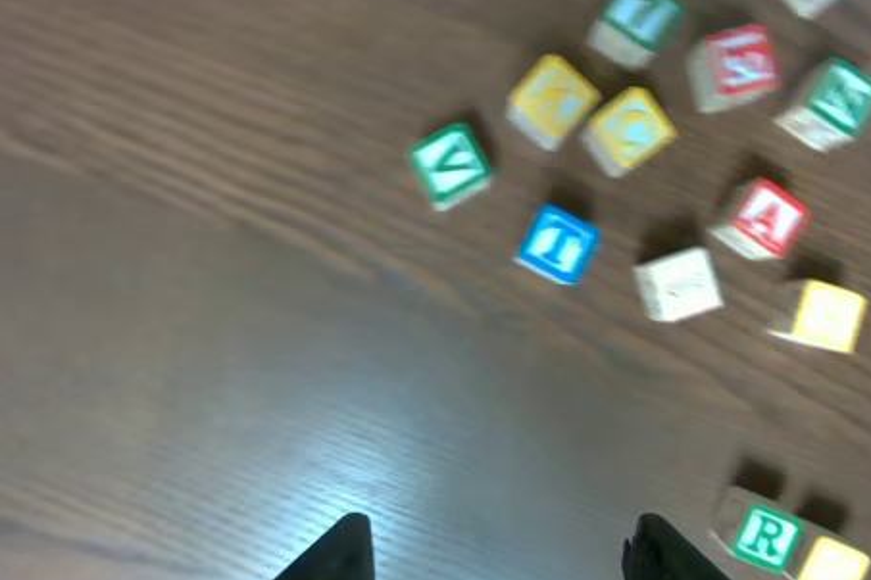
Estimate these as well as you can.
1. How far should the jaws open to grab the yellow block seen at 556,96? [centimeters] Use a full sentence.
A gripper closing on the yellow block seen at 556,96 needs an opening of about 3.3 centimeters.
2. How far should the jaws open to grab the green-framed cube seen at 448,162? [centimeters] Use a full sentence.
A gripper closing on the green-framed cube seen at 448,162 needs an opening of about 3.3 centimeters.
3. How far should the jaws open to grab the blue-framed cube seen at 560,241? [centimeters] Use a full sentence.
A gripper closing on the blue-framed cube seen at 560,241 needs an opening of about 3.3 centimeters.
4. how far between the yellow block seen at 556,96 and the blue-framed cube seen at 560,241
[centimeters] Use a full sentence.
The distance separating the yellow block seen at 556,96 and the blue-framed cube seen at 560,241 is roughly 6.9 centimeters.
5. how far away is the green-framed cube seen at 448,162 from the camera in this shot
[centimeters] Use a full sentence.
Measured from the camera, the green-framed cube seen at 448,162 is 30.0 centimeters away.
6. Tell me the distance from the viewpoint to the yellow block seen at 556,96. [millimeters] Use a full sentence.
The distance between the lens and the yellow block seen at 556,96 is 301 millimeters.
